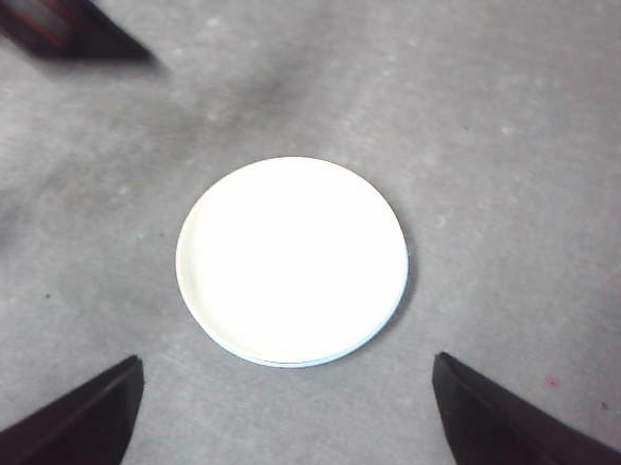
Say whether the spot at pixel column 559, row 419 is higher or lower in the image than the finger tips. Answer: lower
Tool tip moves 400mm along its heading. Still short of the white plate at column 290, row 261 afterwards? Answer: no
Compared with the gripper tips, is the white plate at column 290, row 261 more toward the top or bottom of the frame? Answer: top
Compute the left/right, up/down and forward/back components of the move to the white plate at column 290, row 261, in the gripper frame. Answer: 2mm right, then 98mm down, then 316mm forward
